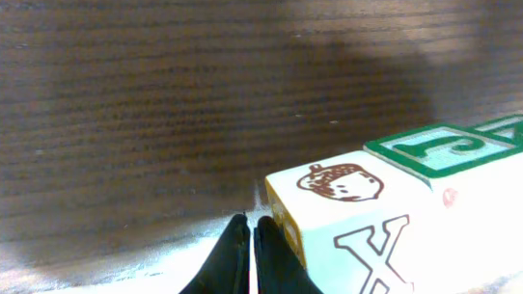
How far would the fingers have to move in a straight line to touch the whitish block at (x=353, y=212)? Roughly 3.7cm
